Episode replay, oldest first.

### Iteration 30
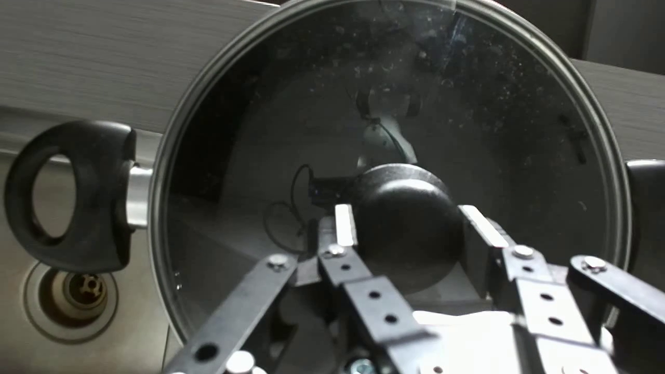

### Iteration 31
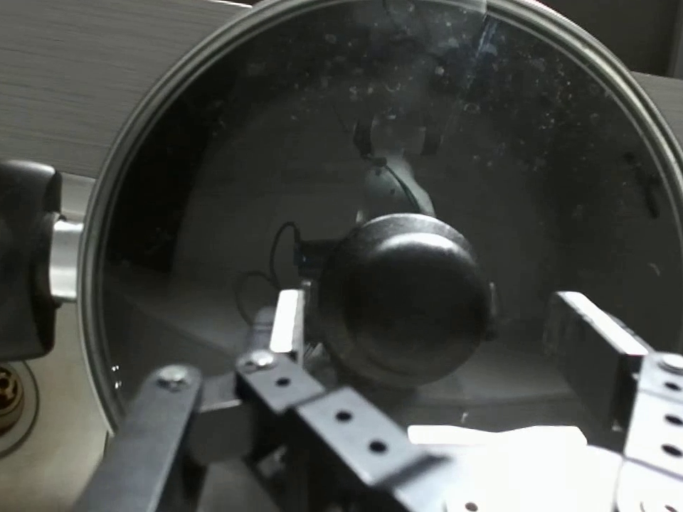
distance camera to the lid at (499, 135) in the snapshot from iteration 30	21.1 centimeters.
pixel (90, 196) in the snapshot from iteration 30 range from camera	19.6 centimeters.
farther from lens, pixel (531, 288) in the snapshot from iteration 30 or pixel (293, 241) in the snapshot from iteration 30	Pixel (293, 241) in the snapshot from iteration 30.
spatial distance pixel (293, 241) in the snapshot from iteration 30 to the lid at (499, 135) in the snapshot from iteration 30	12.9 centimeters.
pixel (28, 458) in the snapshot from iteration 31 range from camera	47.5 centimeters.
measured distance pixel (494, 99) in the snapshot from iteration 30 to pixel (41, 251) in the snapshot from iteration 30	24.7 centimeters.
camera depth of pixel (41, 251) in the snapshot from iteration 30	18.9 centimeters.
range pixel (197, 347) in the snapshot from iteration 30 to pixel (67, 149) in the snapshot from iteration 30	16.0 centimeters.
